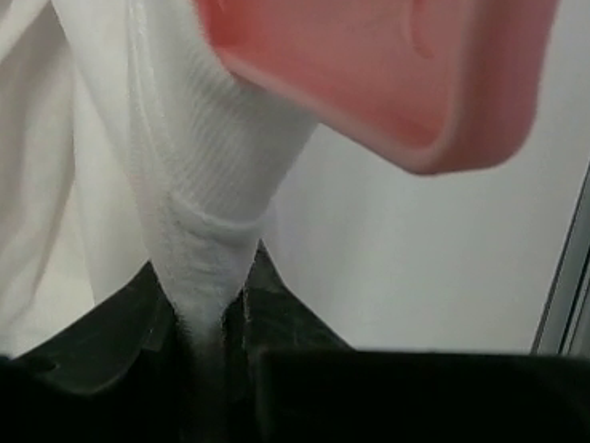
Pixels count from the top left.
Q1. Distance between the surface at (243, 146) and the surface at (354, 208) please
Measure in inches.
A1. 7 in

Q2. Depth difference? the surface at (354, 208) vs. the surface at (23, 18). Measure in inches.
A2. 2 in

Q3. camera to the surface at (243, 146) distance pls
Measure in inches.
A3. 4 in

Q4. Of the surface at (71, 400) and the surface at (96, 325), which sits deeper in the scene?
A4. The surface at (96, 325)

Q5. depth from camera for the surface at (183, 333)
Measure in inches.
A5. 4 in

